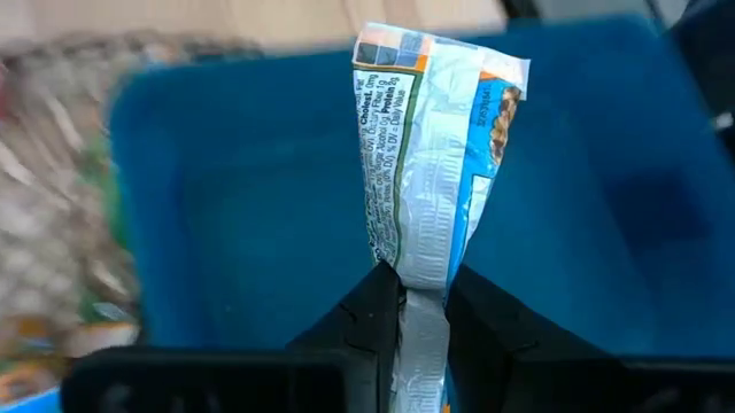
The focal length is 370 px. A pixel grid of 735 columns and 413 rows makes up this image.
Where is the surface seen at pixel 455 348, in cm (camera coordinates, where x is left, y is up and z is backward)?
(-1.9, -3.1, -8.4)

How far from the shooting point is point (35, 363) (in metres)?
0.14

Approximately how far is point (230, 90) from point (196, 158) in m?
0.04

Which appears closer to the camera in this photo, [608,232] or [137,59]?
[137,59]

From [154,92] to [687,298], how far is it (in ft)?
0.88

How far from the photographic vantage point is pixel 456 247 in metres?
0.09

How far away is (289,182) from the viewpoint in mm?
186

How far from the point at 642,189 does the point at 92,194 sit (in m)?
0.28

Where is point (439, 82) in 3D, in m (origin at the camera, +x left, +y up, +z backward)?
(-0.016, 0.031, -0.089)

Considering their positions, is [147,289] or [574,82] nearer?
[147,289]

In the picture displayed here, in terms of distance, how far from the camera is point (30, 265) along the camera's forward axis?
0.497 feet

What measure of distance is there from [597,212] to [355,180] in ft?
0.50

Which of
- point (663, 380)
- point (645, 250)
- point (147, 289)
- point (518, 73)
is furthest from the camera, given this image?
point (645, 250)

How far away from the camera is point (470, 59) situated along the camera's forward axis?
0.09 m

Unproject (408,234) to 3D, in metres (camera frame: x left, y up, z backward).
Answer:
(-0.009, -0.006, -0.092)

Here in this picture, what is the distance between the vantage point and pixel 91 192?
0.538ft

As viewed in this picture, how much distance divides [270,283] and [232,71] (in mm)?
93

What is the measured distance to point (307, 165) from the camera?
0.19 metres

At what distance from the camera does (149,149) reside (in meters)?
0.14

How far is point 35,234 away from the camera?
15.5 cm

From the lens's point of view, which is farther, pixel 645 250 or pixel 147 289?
pixel 645 250

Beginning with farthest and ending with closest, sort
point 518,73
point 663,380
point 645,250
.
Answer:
point 645,250 > point 518,73 > point 663,380

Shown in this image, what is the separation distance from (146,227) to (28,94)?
112mm
